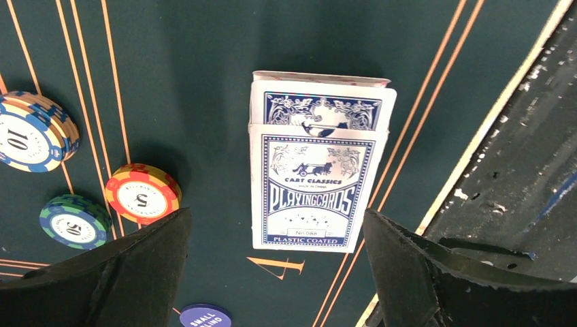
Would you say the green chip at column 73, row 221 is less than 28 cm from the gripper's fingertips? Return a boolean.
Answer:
True
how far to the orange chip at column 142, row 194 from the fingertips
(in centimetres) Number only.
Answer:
8
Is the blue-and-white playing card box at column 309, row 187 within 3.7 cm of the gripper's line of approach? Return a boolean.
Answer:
True
